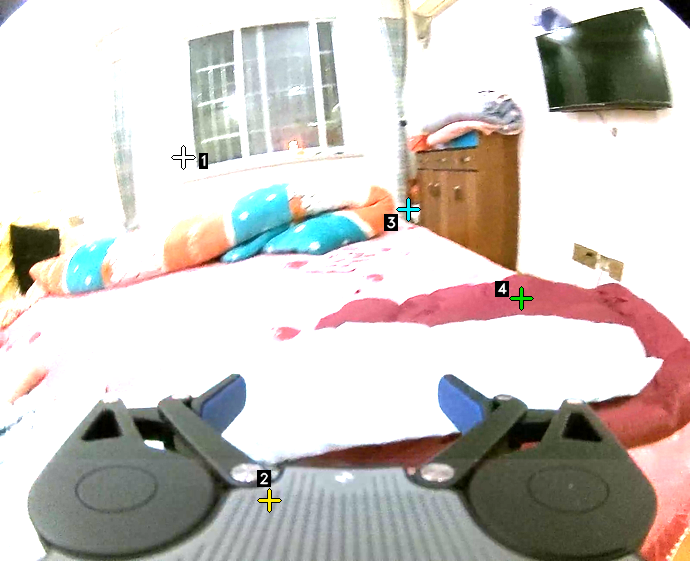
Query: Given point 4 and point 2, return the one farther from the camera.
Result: Point 4.
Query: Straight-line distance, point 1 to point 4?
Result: ~246.8 centimetres.
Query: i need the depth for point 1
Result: ~204.0 centimetres.
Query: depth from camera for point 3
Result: ~238.8 centimetres.
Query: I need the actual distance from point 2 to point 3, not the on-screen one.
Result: ~251.3 centimetres.
